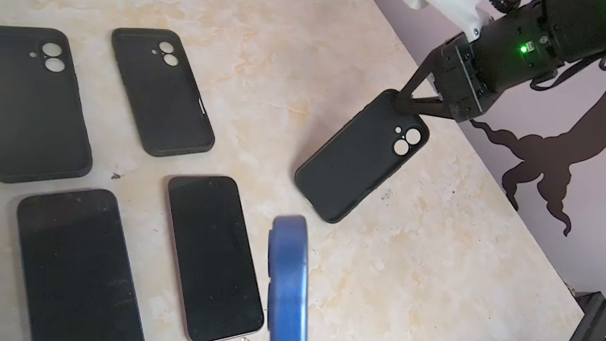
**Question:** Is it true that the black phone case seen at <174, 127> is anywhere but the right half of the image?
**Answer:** yes

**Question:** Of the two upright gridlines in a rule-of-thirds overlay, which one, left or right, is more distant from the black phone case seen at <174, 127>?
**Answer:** right

